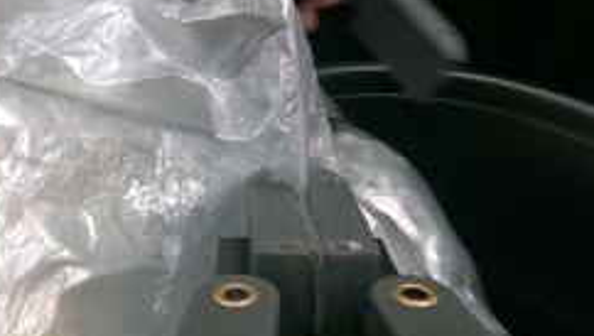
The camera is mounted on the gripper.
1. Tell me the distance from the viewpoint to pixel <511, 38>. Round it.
approximately 154 cm
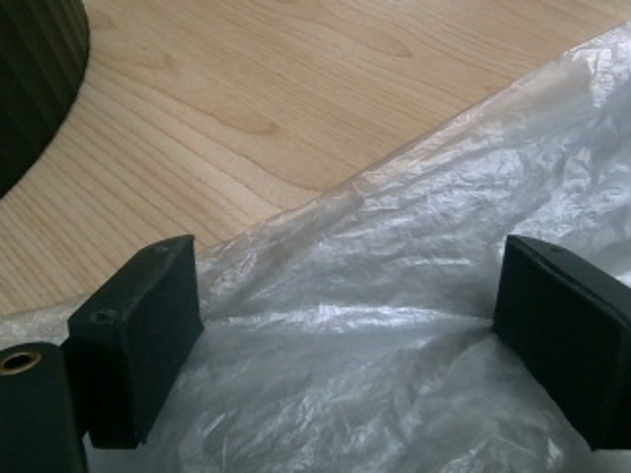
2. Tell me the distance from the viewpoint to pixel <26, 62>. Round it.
approximately 12 cm
